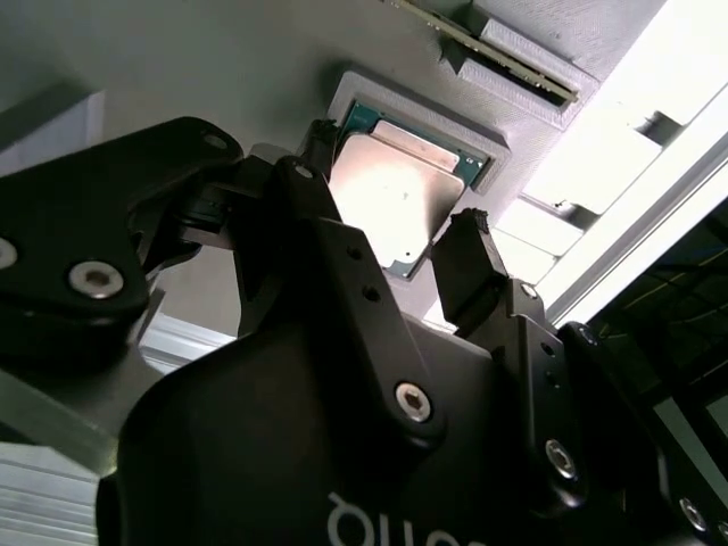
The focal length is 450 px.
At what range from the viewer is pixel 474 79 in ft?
0.38

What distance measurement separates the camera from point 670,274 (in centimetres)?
120.2

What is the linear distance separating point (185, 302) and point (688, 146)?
0.21m

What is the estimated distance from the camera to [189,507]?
1.99 inches

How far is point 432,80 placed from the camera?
139 mm

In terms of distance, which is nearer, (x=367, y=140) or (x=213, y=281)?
(x=367, y=140)

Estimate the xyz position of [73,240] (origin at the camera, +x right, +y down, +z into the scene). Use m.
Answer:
(-0.043, -0.005, 0.066)

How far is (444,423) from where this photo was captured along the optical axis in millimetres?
68

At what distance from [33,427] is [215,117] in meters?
0.11

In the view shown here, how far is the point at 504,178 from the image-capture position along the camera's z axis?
0.16 meters

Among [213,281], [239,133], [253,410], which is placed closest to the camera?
[253,410]

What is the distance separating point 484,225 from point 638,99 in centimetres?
6.7

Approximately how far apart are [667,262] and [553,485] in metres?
1.33

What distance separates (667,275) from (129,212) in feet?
4.67

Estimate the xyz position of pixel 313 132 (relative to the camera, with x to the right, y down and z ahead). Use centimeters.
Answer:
(-1.4, -4.1, 13.5)

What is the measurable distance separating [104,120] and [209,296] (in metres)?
0.08

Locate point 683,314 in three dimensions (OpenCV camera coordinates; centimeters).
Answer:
(93.9, 12.6, 130.2)

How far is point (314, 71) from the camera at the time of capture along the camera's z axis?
13.8 centimetres

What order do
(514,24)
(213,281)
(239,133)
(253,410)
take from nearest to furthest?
(253,410) → (514,24) → (239,133) → (213,281)

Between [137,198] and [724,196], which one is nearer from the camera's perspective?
[137,198]

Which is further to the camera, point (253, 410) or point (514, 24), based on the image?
point (514, 24)

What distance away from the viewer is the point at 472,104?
0.14 metres

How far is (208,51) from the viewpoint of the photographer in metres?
0.14
